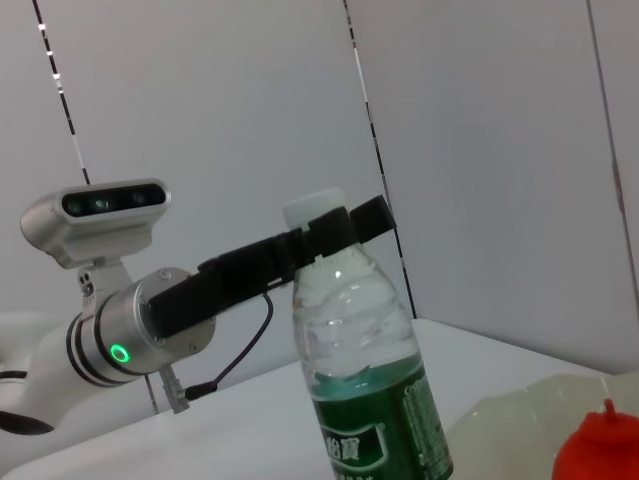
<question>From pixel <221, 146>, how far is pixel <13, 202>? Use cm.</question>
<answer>Approximately 26 cm.</answer>
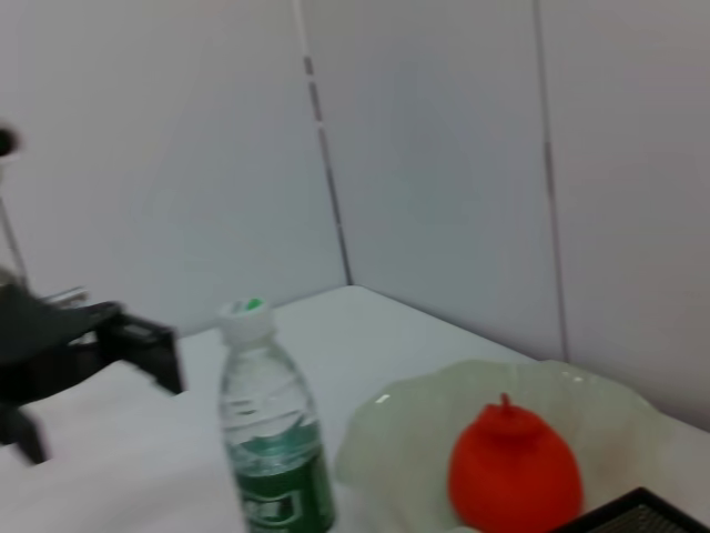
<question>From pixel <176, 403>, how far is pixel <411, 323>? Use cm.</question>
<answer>Approximately 28 cm.</answer>
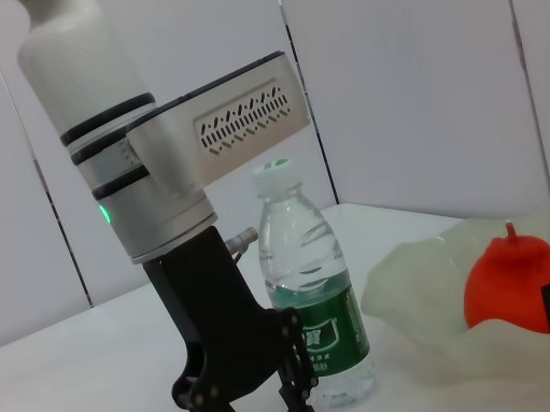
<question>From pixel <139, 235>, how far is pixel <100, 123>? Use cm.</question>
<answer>Approximately 6 cm.</answer>
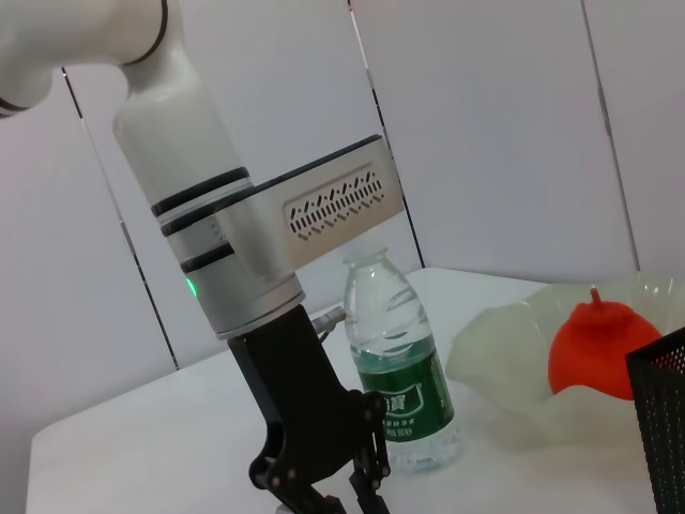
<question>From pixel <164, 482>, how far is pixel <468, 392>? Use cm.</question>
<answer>Approximately 28 cm.</answer>
